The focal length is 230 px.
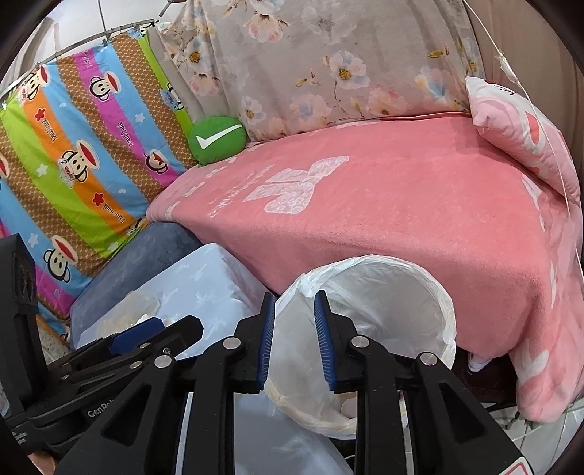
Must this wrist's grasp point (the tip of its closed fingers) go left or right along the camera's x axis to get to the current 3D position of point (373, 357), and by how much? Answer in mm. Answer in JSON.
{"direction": "right", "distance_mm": 27}

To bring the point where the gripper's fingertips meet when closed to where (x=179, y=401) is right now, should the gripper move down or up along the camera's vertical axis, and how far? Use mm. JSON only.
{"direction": "down", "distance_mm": 20}

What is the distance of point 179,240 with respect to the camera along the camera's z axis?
826 mm

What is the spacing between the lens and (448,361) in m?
0.170

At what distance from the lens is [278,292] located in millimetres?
587

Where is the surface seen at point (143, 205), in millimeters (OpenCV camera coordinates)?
(-811, -214, 1013)

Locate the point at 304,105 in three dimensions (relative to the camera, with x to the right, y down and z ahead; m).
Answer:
(0.049, -0.636, 0.883)

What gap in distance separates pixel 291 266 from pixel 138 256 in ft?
2.268

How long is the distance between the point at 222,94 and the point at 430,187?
1.200 metres

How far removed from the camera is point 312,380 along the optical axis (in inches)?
13.46

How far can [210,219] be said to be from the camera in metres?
0.608

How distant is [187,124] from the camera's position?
1117 millimetres

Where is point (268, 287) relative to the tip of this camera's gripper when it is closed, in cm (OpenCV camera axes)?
(-7.0, 7.7, 47.7)

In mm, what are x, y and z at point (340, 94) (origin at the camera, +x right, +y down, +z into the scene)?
(191, -618, 765)

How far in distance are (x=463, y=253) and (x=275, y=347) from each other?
0.285 meters

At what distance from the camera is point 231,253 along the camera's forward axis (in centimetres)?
62.3

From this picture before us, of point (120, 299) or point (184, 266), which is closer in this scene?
point (184, 266)

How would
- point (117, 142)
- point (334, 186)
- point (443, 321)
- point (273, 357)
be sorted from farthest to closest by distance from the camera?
1. point (117, 142)
2. point (334, 186)
3. point (273, 357)
4. point (443, 321)

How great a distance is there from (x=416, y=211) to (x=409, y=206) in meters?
0.019

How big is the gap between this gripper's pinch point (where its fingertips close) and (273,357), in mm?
180

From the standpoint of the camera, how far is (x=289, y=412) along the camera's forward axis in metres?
0.192

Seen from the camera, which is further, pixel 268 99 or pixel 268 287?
pixel 268 99

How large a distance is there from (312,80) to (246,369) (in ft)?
3.317

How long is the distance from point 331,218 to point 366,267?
0.112 meters

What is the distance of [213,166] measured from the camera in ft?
3.555

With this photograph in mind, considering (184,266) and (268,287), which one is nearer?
(184,266)

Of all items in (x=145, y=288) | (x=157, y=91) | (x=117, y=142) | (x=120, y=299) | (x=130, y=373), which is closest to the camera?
(x=130, y=373)
